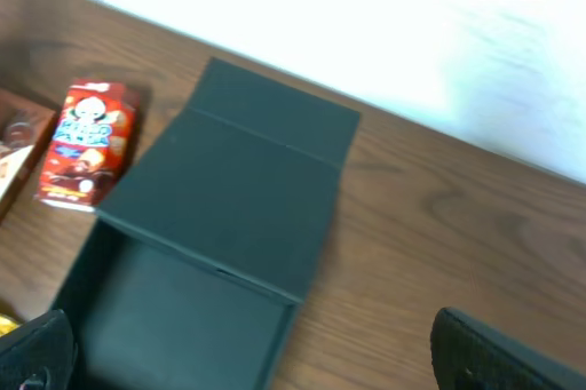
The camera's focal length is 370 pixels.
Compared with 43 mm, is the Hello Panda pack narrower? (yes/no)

no

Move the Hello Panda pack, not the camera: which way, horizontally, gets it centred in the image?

right

